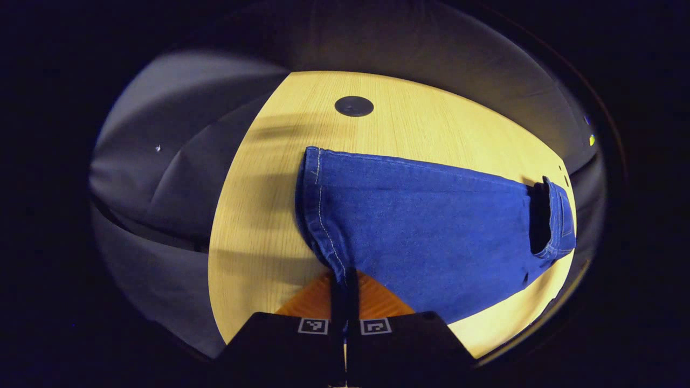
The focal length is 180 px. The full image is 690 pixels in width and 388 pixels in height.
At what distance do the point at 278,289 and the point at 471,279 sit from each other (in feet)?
0.63

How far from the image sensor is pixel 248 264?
13.0cm

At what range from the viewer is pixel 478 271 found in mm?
127

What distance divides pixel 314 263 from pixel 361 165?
0.369ft

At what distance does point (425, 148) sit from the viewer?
0.18 meters

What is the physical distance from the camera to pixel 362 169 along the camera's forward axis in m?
0.17

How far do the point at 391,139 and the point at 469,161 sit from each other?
115mm

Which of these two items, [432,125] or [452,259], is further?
[432,125]

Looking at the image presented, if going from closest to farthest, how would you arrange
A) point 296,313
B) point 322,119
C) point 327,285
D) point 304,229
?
point 296,313
point 327,285
point 304,229
point 322,119

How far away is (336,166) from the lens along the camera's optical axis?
16.6 centimetres

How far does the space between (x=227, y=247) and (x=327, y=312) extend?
0.12m

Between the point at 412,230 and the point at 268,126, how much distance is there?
216 millimetres

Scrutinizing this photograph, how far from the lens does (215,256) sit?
0.422ft

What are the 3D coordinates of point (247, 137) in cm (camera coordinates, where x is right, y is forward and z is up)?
(-12.5, 18.3, 8.8)

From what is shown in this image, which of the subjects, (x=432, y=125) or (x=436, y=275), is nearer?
(x=436, y=275)

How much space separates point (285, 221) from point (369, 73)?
1.055 feet

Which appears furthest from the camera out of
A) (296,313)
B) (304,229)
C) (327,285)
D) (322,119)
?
(322,119)

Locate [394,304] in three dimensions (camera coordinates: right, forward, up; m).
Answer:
(0.030, 0.082, -0.073)

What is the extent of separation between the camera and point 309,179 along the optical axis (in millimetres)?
159

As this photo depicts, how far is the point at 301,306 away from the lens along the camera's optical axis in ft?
0.27

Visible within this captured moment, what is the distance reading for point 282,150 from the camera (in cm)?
17.5

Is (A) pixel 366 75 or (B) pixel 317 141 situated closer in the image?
(B) pixel 317 141

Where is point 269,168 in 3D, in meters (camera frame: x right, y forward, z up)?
(-0.079, 0.166, 0.035)
